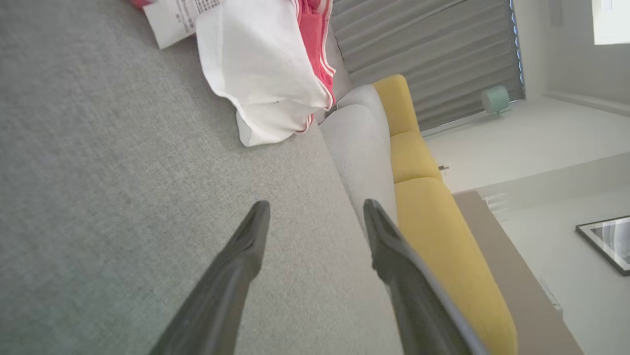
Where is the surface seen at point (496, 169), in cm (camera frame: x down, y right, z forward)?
(-16.1, 149.4, 195.0)

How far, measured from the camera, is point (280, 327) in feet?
0.582

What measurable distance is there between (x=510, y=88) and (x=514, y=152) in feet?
5.455

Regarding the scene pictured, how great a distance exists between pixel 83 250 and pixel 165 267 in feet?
0.114

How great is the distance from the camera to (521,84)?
9.991 ft

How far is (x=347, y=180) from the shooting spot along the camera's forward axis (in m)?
0.642

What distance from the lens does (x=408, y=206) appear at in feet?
4.667

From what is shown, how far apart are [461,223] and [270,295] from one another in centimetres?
127.6

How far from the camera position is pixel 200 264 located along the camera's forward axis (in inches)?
5.36

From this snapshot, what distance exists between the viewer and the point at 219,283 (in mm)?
67

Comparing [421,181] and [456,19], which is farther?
[456,19]

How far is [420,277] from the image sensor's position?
0.224ft

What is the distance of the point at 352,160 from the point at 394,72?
316.7 centimetres

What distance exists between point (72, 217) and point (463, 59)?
13.033ft

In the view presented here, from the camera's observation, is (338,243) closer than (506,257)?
Yes

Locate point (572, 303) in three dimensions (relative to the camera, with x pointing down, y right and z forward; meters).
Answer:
(0.608, 1.366, 1.199)

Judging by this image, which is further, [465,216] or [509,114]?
[509,114]

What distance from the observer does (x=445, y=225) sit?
3.810 ft

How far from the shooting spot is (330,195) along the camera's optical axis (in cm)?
33.5

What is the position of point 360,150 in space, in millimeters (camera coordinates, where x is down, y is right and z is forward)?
(-133, 152, 819)

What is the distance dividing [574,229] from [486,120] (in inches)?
74.52

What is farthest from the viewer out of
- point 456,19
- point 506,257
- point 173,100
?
point 456,19

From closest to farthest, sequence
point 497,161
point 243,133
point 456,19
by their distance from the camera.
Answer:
1. point 243,133
2. point 497,161
3. point 456,19
